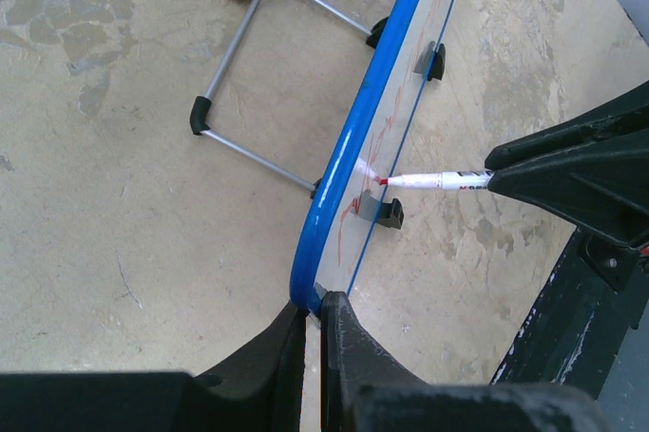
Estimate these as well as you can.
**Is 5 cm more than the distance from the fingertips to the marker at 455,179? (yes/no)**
No

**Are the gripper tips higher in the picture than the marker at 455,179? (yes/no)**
No

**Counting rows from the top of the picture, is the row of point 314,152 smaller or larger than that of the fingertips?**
Smaller

